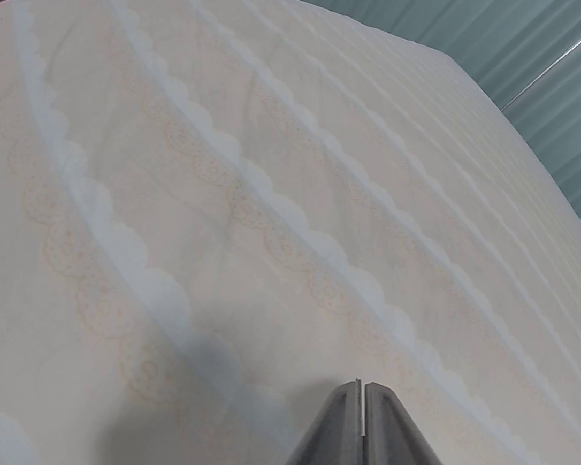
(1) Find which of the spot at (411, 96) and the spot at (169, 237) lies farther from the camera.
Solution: spot at (411, 96)
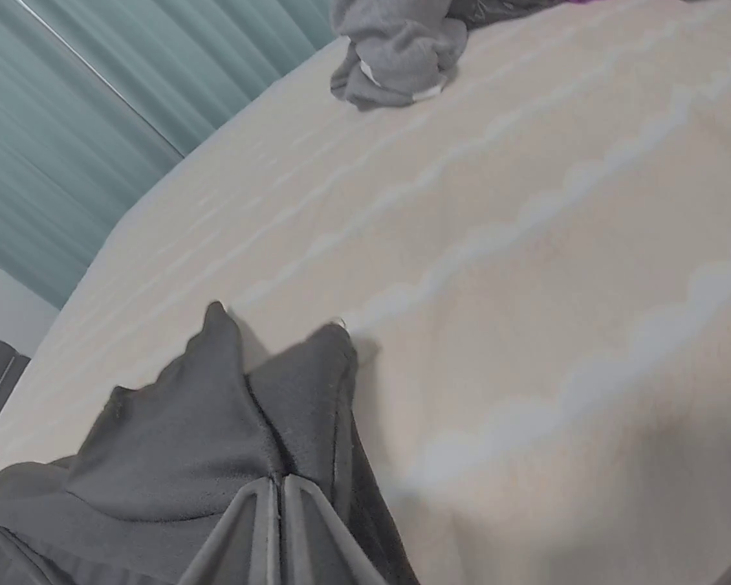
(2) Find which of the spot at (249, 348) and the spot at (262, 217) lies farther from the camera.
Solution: spot at (262, 217)
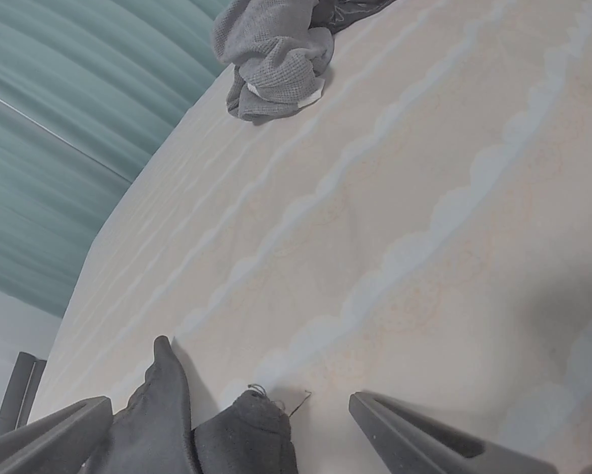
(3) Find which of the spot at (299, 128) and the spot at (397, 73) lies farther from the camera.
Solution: spot at (299, 128)
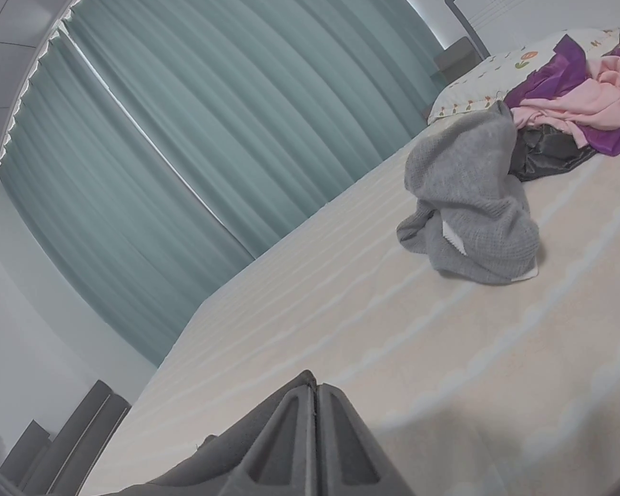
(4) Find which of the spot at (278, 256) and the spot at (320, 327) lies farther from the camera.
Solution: spot at (278, 256)
